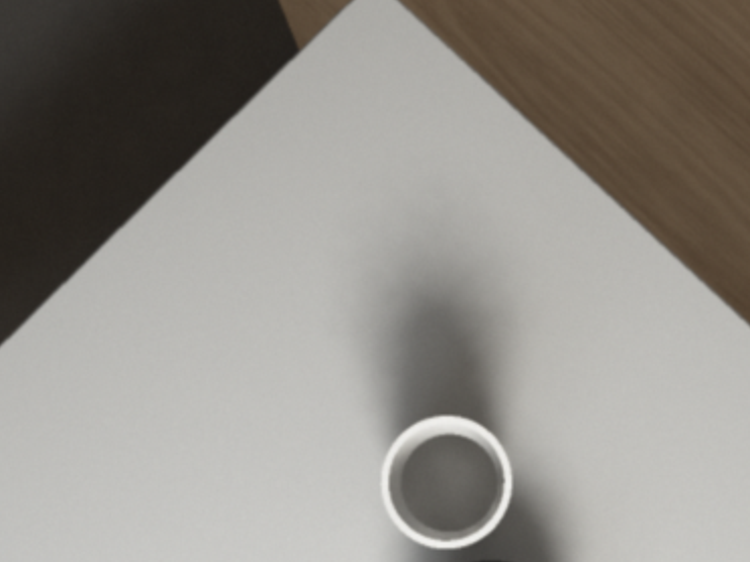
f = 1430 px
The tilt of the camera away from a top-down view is 9°.
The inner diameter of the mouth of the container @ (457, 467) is 63 mm.
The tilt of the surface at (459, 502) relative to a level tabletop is 0°.
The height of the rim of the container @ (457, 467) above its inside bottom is 72 mm.
